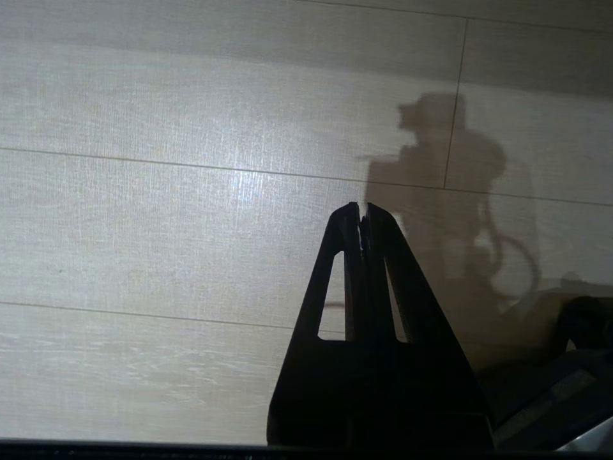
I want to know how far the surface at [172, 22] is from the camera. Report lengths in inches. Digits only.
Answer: 18.8
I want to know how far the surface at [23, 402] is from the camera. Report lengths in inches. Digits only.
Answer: 22.8
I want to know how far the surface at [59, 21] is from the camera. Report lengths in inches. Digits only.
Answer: 19.0
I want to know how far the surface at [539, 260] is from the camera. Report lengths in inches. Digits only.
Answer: 20.1
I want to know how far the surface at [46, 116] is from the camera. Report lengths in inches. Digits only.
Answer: 19.8
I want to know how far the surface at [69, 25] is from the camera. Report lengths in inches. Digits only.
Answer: 19.0
